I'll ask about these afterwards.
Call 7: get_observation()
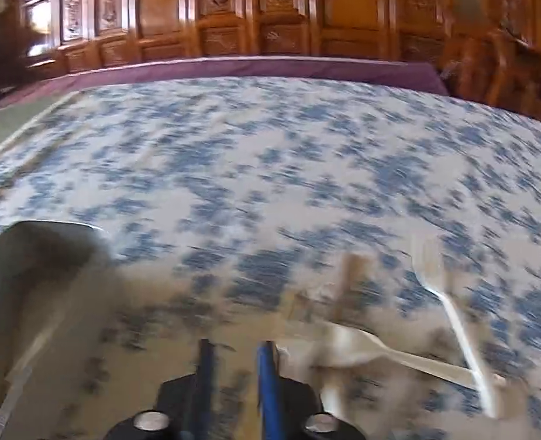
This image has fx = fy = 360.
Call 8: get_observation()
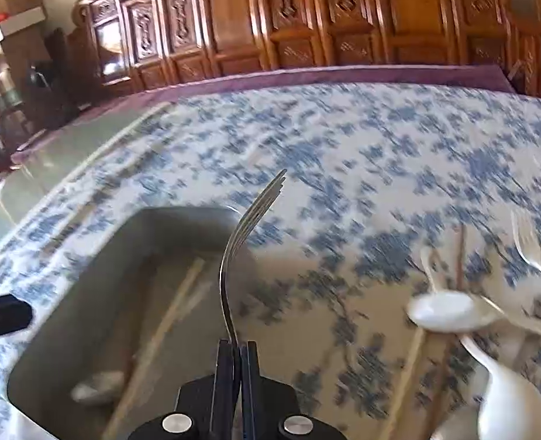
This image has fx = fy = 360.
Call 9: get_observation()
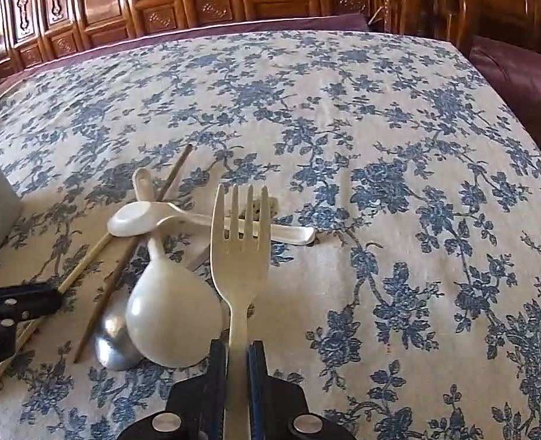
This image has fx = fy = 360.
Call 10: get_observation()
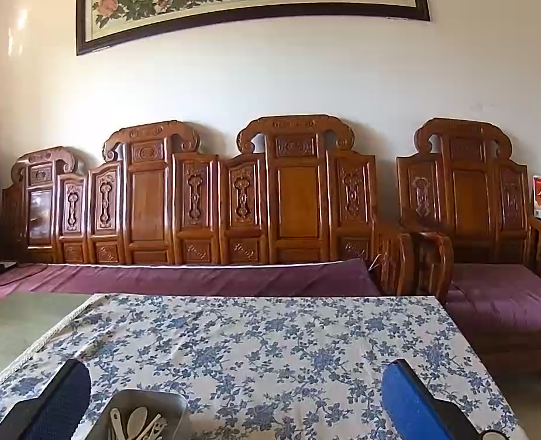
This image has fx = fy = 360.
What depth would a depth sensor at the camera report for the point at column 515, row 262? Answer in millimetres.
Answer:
1428 mm
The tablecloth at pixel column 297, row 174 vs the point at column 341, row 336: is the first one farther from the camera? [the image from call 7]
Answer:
yes
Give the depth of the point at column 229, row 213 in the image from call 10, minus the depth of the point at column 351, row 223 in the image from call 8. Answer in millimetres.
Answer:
1295 mm
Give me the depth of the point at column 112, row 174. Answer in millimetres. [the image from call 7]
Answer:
398 mm
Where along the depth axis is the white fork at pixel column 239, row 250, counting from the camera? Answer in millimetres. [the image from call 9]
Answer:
152 mm
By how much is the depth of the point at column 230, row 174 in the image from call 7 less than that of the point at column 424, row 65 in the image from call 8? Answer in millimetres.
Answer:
717 mm
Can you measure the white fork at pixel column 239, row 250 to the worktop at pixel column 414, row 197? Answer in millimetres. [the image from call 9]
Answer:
170 mm
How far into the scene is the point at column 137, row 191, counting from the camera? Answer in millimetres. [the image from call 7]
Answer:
368 mm
